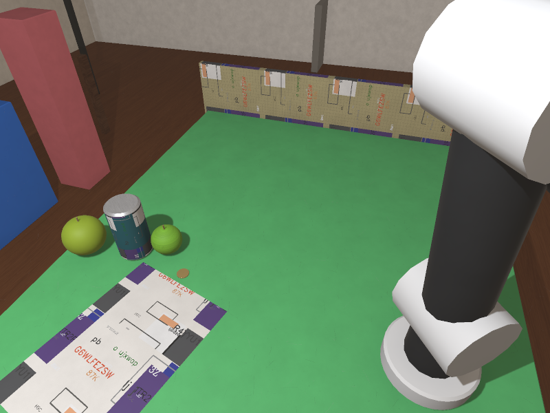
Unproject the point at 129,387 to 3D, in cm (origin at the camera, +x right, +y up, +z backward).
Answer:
(-21.4, -26.7, -55.4)

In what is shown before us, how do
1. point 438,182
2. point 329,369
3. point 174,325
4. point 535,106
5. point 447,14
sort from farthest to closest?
point 438,182 → point 174,325 → point 329,369 → point 447,14 → point 535,106

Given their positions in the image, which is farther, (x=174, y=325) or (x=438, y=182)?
(x=438, y=182)

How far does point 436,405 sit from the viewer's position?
1.704ft

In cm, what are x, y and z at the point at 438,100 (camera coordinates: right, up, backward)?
(12.7, 8.2, -29.2)

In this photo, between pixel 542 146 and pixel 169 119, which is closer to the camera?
pixel 542 146

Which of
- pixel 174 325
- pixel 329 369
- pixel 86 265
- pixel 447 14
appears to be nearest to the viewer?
pixel 447 14

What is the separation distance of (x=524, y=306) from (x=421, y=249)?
103.4 cm

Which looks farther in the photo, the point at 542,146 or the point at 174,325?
the point at 174,325

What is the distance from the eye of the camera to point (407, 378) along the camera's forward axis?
0.529m

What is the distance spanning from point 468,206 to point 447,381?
12.79 inches

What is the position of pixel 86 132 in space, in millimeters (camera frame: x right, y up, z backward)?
(-979, 385, -1956)

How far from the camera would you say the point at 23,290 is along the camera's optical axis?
1.540 metres

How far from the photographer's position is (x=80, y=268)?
729mm

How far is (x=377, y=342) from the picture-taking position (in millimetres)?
610

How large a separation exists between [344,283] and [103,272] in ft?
1.509

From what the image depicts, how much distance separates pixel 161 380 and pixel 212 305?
0.478ft

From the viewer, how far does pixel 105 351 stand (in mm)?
598

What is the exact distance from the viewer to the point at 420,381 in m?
0.526

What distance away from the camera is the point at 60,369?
57.4cm

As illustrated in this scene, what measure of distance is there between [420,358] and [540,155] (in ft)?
1.225

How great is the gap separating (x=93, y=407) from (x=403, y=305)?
45.7 cm

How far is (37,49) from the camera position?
1.597 meters
